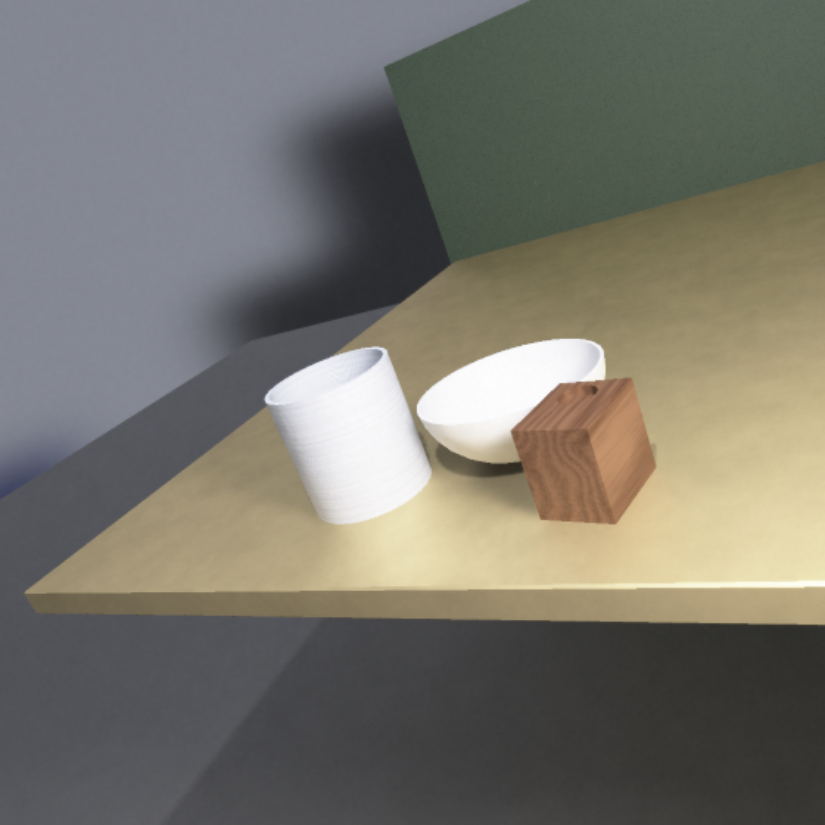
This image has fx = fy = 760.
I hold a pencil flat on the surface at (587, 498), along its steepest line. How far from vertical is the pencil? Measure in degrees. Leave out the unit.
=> 0
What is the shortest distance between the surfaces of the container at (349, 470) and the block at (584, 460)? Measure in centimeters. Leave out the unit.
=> 14.6
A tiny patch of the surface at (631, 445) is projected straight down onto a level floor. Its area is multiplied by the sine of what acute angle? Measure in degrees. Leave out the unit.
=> 0
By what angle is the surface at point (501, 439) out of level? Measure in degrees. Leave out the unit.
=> 68
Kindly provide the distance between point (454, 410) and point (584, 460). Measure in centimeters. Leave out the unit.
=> 24.4
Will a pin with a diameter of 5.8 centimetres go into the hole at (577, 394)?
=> no
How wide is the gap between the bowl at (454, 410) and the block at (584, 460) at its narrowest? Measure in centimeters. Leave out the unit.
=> 0.4
